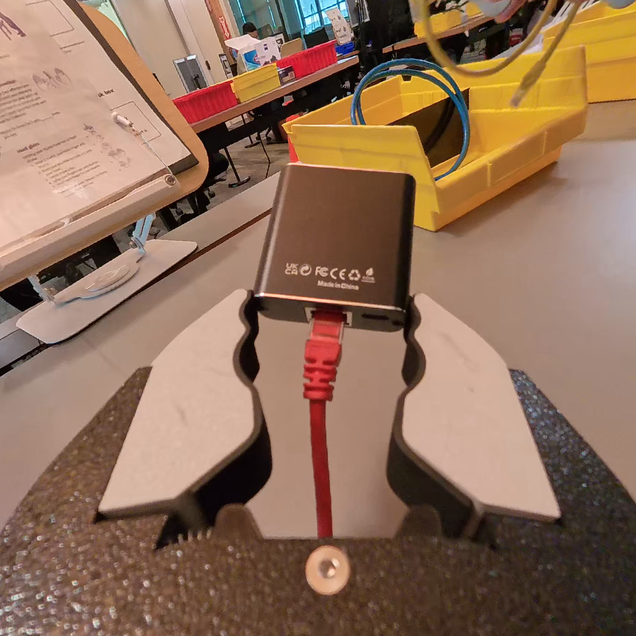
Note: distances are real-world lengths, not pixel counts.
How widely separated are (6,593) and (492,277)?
296mm

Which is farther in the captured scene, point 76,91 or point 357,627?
point 76,91

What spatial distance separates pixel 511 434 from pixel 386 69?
0.465 metres

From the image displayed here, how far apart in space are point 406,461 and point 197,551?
39 mm

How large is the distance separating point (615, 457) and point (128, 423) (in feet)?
0.631

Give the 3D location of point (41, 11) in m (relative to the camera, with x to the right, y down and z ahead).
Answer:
(-0.293, -0.325, 0.400)

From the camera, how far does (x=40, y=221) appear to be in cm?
35.7

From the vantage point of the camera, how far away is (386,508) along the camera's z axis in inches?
6.56

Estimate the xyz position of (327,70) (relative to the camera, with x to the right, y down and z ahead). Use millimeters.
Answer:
(58, -1325, 1944)

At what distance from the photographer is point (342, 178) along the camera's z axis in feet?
0.437

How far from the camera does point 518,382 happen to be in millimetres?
83

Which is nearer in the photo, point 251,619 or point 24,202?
point 251,619

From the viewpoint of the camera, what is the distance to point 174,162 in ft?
1.438

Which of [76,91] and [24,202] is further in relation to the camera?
[76,91]

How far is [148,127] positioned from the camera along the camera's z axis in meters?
0.437

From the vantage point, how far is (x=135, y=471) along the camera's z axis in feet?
0.218

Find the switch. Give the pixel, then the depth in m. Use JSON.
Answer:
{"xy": [338, 240], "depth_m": 0.124}

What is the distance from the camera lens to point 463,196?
0.330m
